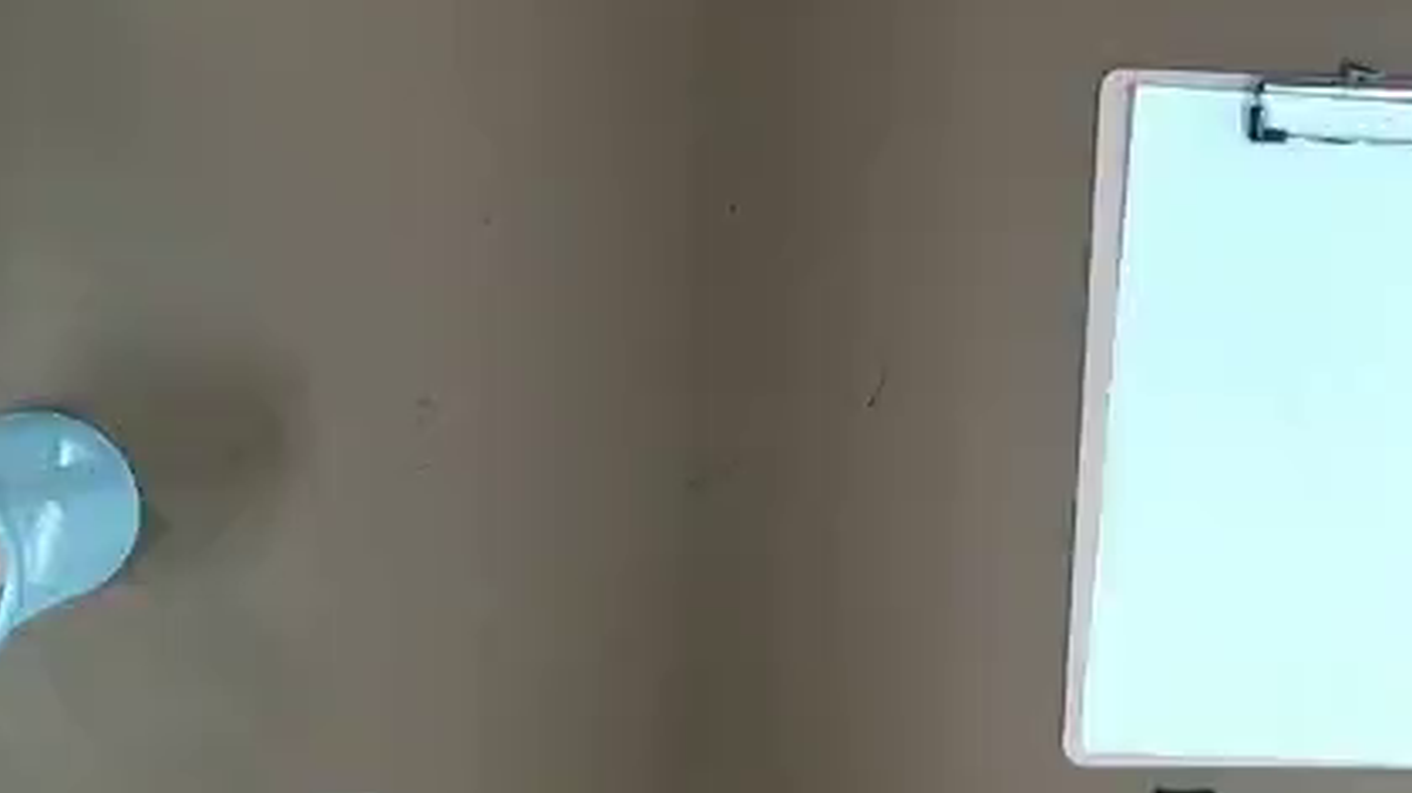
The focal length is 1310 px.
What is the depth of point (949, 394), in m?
0.569
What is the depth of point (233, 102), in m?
0.540
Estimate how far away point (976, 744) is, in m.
0.586
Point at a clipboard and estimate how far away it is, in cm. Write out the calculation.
Position in the image: (1343, 263)
Edges: (1315, 764), (1355, 66)
Apparent span = sqrt((1355 - 1315)**2 + (764 - 66)**2) = 699 px
Physical span ~ 31.6 cm
Distance from the camera = focal length * physical span / apparent span = 1310 * 31.6 / 699 = 59.2 cm
